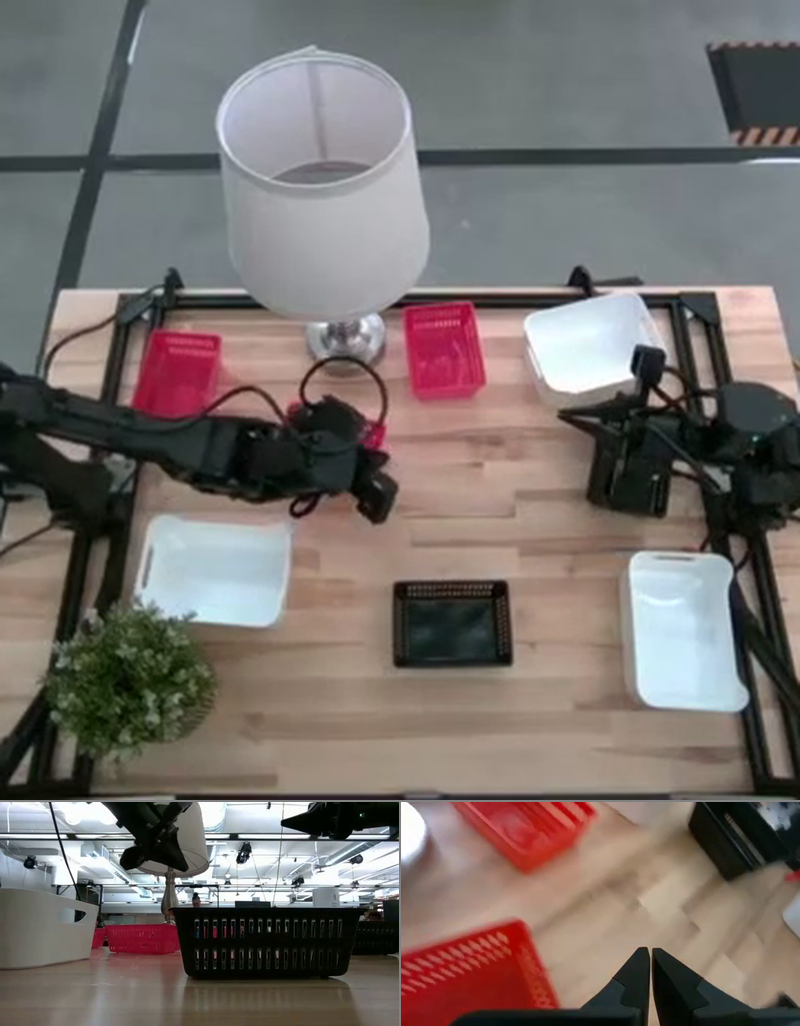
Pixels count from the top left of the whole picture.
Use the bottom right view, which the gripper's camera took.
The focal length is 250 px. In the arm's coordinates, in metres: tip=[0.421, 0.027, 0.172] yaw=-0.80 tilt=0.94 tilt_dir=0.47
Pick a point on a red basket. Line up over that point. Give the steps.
Red basket: at (459, 977)
Going straight down, the gripper lands at: (576, 1012)
Gap right in the picture ~ -0.108 m
Gap up in the picture ~ 0.024 m
Picture right, in the arm's axes = (cos(yaw), sin(yaw)) = (cos(-0.80), sin(-0.80)) = (0.697, -0.717)
Picture up, in the arm's axes = (-sin(yaw), cos(yaw)) = (0.717, 0.697)
Move = gap right * picture right + gap up * picture up = -0.108 * (0.697, -0.717) + 0.024 * (0.717, 0.697) = (-0.058, 0.094) m
Goal = tip + move = (0.421, 0.027) + (-0.058, 0.094) = (0.363, 0.121) m
Distance to move = sqrt((-0.058)**2 + 0.094**2) = 0.110 m
Lined up to begin with (within 0.02 m)? 0.110 >= 0.02, so no
